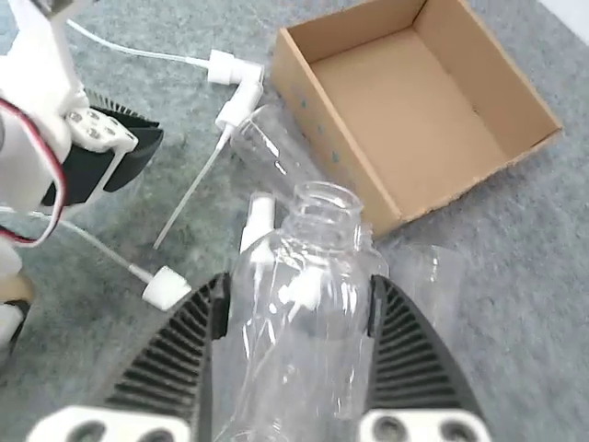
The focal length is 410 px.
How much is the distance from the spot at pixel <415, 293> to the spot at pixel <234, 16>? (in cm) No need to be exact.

The distance is about 32 cm.

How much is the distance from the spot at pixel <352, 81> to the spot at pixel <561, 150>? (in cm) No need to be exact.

The distance is about 25 cm.

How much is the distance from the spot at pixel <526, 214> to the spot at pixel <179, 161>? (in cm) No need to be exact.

The distance is about 34 cm.

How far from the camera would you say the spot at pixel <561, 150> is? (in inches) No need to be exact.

Maybe 18 in.

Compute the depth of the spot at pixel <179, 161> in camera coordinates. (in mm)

It's about 345 mm away.

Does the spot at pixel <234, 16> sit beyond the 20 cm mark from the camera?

yep

